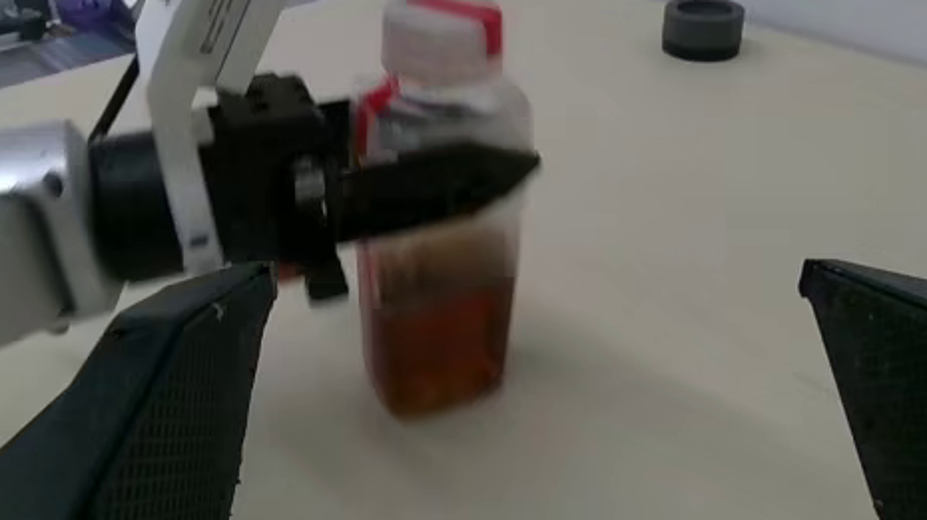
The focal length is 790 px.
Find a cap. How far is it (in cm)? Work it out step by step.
Position in the image: (441, 38)
Endpoints: (383, 38), (501, 38)
Size in the image = 501 - 383 = 118 px
True size ≈ 3.6 cm
Depth = focal length * true size / size in the image = 790 * 3.6 / 118 = 24.1 cm
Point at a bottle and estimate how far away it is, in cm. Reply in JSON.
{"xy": [437, 283], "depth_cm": 26.0}
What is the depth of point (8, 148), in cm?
21.2
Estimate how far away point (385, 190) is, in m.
0.234
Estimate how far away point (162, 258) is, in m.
0.226
